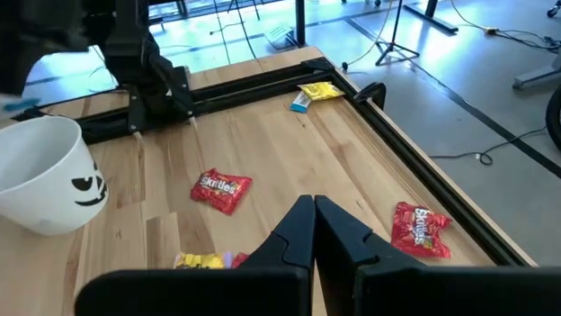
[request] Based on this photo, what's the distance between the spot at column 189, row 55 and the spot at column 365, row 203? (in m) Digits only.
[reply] 2.65
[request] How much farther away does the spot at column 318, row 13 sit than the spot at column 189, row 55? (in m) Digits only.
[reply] 0.50
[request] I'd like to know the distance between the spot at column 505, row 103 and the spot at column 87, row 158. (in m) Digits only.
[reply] 2.35
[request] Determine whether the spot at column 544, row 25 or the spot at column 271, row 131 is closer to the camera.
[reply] spot at column 271, row 131
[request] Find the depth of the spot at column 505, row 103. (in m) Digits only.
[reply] 1.90
